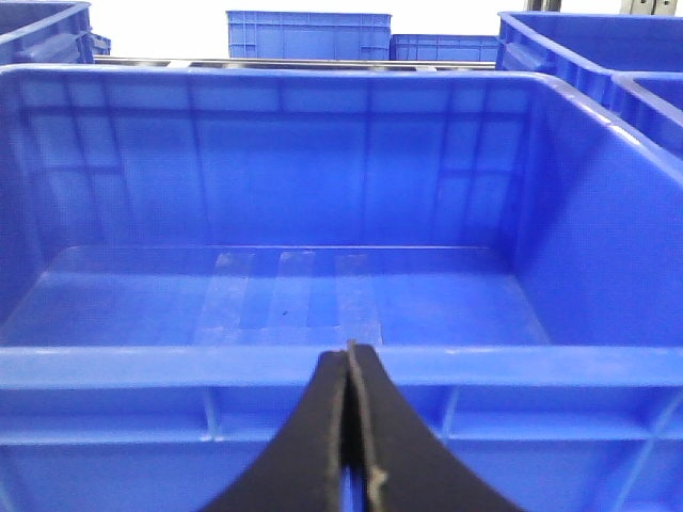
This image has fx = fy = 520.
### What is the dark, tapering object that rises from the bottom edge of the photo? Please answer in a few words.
The robot's or hand-held device's gripper.

### Find the depth of the box @ (x=321, y=364). A rough figure will do. Write numbers in words.
ten centimetres

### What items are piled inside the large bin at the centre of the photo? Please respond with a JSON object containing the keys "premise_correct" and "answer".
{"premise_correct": false, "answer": "No items are piled inside the large bin at the centre; it appears to be empty."}

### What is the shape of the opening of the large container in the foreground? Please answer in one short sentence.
The opening is roughly rectangular.

